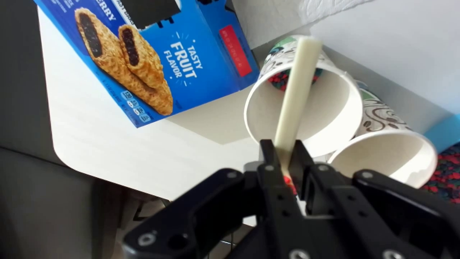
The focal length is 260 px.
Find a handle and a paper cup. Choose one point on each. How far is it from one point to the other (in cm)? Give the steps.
Handle: at (298, 90), depth ≈ 13.6 cm
Paper cup: at (337, 104), depth ≈ 23.3 cm
Offset in the image plane ≈ 5.9 cm
Depth offset = 23.3 − 13.6 = 9.7 cm
Total distance = √(offset in the image plane² + depth offset²) = √(5.9² + 9.7²) = 11.4 cm
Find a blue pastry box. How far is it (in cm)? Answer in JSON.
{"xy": [201, 57], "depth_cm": 26.0}
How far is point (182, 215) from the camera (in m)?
0.09
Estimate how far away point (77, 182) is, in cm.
89.9
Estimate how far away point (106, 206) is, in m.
1.14
